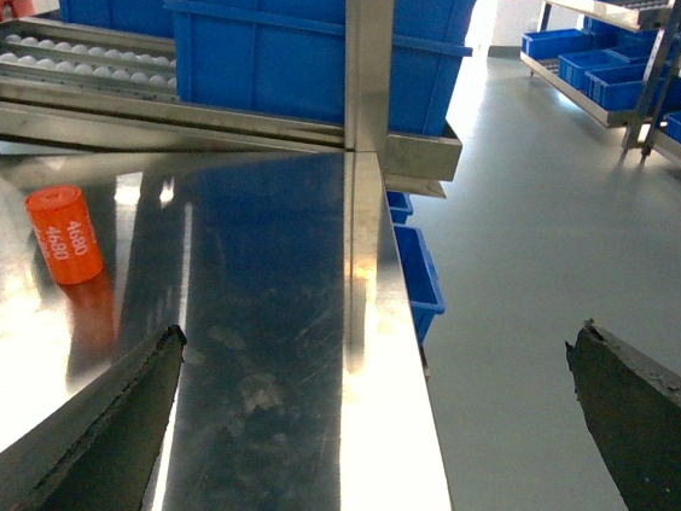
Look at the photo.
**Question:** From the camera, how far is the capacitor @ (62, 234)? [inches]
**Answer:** 16.9 inches.

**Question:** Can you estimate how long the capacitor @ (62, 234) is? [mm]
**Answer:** 93 millimeters.

